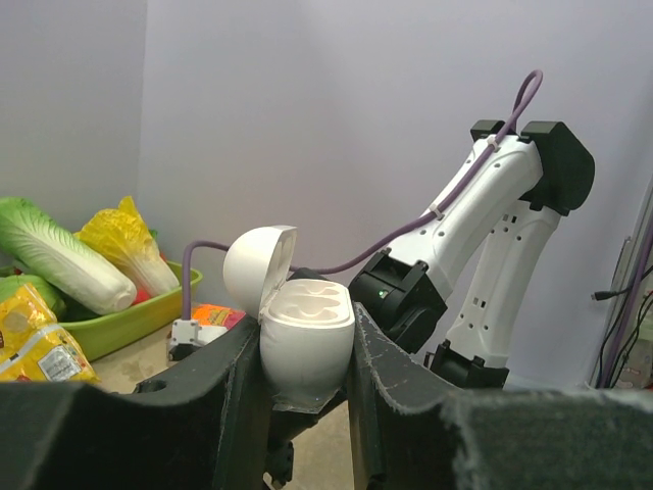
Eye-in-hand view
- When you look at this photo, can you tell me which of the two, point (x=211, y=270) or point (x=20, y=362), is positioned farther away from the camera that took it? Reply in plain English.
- point (x=211, y=270)
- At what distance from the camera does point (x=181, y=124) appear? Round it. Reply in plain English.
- That's 88 centimetres.
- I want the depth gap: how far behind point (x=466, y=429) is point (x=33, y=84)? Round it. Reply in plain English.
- The gap is 64 centimetres.
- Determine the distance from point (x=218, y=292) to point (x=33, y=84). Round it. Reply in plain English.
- That's roughly 51 centimetres.
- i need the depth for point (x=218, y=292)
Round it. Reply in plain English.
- It's 91 centimetres away.
